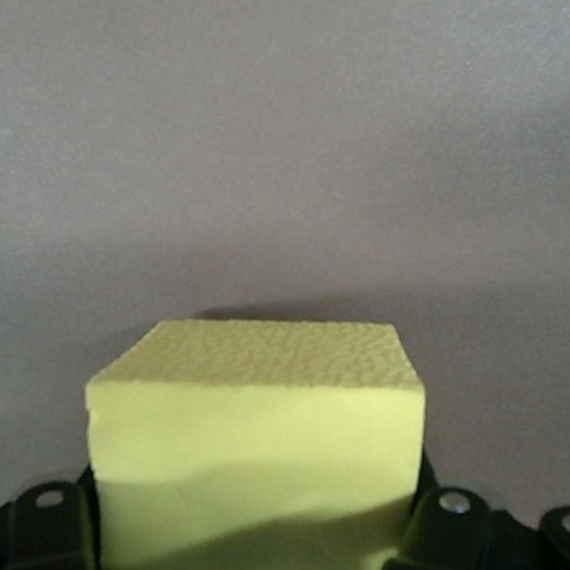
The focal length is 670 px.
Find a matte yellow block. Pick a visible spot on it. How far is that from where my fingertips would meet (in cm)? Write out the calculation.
Where the fingertips would meet: pixel (270, 461), depth ≈ 16.4 cm
Matte yellow block: pixel (255, 446), depth ≈ 11.3 cm
Forward = object depth − fingertip depth = 11.3 − 16.4 = -5.1 cm
Right of the fingertips ≈ 0.1 cm
Down from the fingertips ≈ -2.2 cm
Total distance = √(forward² + right² + down²) = √((-5.1)² + 0.1² + (-2.2)²) = 5.6 cm
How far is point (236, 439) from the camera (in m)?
0.11
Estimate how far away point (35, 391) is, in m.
0.18
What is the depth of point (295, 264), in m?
0.18
